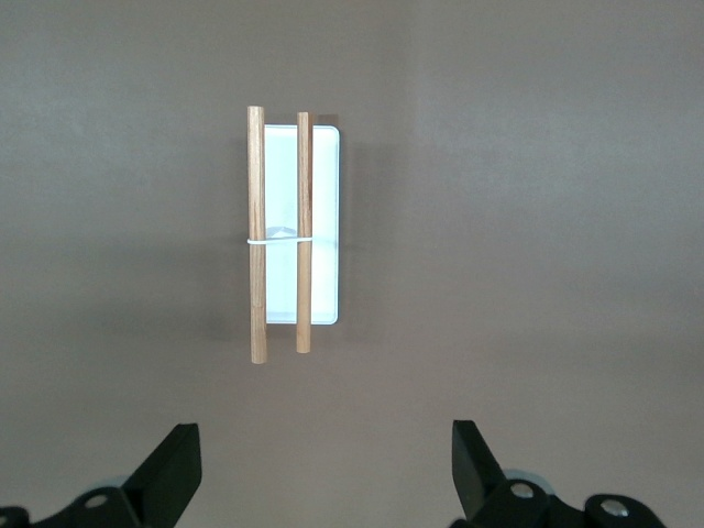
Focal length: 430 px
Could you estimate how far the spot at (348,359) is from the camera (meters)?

About 0.551m

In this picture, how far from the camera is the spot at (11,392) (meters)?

About 0.553m

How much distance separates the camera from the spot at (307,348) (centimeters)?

About 44.3cm

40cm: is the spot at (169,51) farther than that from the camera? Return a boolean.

True

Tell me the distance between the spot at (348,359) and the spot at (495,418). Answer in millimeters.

About 215mm

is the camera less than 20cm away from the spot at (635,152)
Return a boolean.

False

